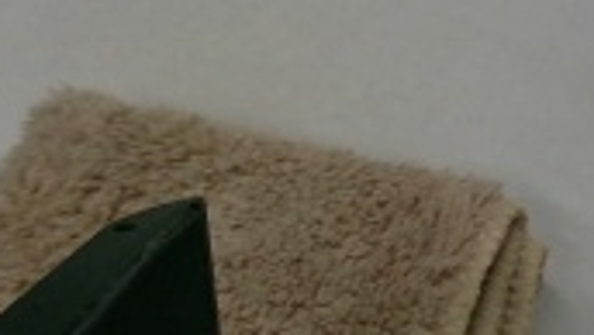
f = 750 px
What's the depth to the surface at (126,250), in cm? 8.5 cm
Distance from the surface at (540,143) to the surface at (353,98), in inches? 2.0 in
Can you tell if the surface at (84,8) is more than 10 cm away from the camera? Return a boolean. True
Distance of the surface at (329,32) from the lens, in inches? 8.2 in
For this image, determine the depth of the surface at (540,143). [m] 0.168 m
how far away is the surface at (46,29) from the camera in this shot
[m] 0.246 m
